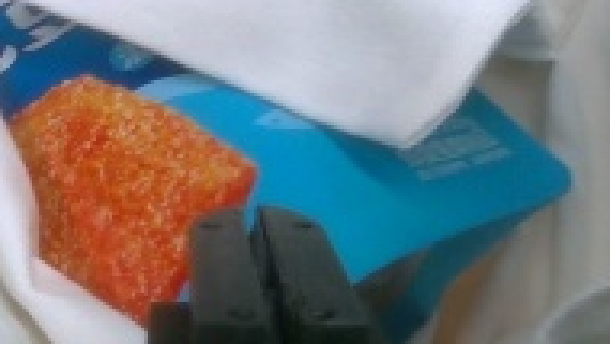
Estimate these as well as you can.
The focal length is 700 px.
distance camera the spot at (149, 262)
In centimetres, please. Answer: around 16.1 cm
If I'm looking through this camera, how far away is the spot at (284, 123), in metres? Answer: around 0.184 m
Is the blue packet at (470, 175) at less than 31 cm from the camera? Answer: yes
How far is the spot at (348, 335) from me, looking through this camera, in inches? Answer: around 3.1 in
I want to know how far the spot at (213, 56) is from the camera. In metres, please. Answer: around 0.194 m
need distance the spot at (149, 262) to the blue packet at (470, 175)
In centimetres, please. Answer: around 8.4 cm
